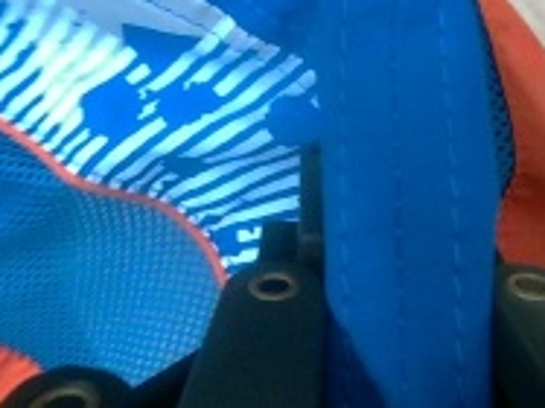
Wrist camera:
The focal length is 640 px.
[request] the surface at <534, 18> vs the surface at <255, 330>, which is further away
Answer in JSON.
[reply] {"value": "surface at <534, 18>"}
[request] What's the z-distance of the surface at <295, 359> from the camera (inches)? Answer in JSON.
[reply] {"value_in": 2.5}
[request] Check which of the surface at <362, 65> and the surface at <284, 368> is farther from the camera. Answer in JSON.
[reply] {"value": "surface at <362, 65>"}
